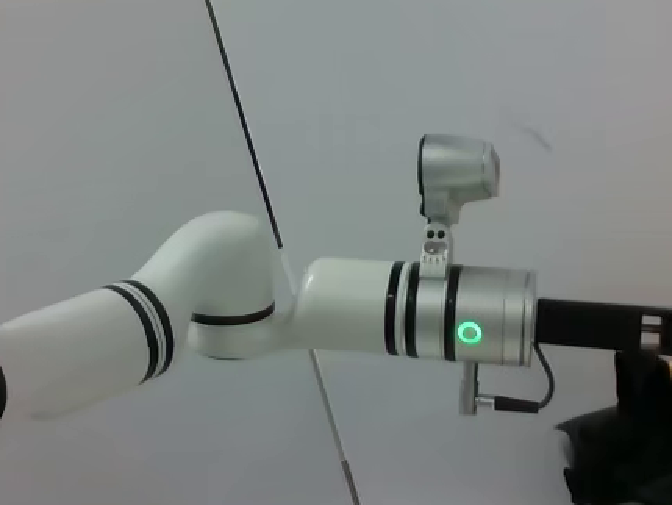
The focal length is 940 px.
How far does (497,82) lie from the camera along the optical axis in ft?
2.517

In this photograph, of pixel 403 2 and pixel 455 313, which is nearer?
pixel 455 313

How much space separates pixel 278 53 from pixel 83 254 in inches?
8.73

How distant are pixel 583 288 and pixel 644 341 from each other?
19.6 cm

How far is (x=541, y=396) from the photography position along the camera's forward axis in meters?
0.753

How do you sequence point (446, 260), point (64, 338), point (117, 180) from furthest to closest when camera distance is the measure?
point (117, 180)
point (446, 260)
point (64, 338)

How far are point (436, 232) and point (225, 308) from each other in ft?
0.444

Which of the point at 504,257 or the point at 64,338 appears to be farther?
the point at 504,257

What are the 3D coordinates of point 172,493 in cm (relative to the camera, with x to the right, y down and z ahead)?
(-12.5, 18.4, 72.5)

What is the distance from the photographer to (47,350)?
0.438 m

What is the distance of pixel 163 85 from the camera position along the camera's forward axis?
75.0cm

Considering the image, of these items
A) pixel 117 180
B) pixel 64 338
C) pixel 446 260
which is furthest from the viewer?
pixel 117 180

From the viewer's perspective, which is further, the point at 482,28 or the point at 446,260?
the point at 482,28

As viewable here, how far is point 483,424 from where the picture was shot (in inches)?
29.45

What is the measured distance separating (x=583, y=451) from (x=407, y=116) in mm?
289

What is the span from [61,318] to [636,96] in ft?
1.683

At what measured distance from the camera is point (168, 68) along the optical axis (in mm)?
751

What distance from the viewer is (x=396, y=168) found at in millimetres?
760

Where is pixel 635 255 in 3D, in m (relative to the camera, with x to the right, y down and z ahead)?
(0.238, 0.002, 0.762)

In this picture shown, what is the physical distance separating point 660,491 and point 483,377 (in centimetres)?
19.3

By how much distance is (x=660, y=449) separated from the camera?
0.590m

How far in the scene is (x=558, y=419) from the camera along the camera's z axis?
2.475ft

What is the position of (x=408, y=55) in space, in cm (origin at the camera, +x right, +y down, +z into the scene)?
(5.9, -15.9, 76.4)
